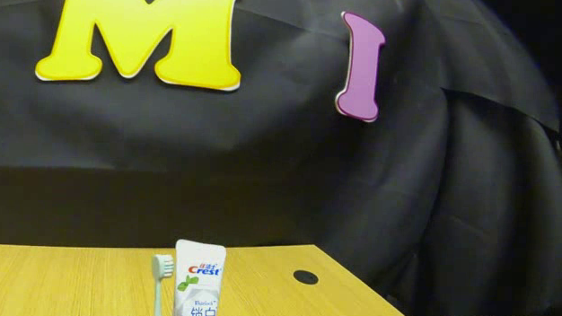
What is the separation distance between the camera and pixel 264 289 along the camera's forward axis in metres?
0.50

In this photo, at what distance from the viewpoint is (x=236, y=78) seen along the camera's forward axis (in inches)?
22.46

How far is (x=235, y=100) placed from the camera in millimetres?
577

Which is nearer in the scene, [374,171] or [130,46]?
[130,46]

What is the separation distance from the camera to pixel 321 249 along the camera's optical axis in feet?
2.66

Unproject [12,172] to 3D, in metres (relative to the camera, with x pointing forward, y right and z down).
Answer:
(0.347, -0.463, -0.002)

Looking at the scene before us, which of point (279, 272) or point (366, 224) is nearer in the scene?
point (279, 272)

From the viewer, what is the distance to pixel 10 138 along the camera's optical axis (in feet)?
1.12

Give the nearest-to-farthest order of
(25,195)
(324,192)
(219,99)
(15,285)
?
(15,285) < (25,195) < (219,99) < (324,192)

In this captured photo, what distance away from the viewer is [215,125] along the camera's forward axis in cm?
55.9

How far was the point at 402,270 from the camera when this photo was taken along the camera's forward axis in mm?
985

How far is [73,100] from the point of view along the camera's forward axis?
0.41m

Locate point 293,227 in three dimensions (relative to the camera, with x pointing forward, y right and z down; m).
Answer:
(0.729, 0.036, 0.198)

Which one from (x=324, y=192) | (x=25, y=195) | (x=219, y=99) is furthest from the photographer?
(x=324, y=192)

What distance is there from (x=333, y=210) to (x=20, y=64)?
83.4cm

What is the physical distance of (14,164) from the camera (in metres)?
0.35

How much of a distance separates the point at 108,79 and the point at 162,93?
106 millimetres

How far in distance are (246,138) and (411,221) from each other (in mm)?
769

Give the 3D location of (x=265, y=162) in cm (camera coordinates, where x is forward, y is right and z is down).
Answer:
(63.6, -3.4, 1.0)

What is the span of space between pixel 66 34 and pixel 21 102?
0.17 meters

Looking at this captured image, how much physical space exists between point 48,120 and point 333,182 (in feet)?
2.24

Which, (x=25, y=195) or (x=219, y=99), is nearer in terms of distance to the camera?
(x=25, y=195)

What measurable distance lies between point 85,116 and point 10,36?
26.0cm
